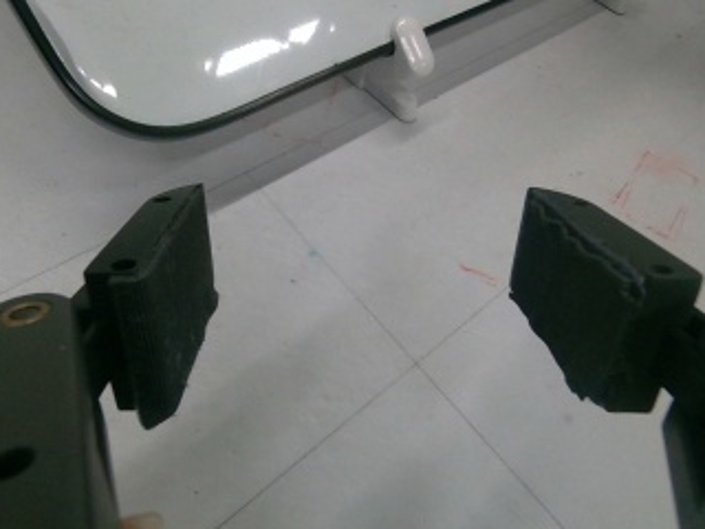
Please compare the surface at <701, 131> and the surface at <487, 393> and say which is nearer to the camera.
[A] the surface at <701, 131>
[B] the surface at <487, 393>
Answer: B
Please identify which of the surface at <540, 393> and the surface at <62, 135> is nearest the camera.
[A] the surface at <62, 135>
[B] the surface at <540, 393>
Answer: B
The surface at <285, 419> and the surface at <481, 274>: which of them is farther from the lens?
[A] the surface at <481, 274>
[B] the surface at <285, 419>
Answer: A
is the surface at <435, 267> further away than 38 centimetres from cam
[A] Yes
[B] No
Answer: B
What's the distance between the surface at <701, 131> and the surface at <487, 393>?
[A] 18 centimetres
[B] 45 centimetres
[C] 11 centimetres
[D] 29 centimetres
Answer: A
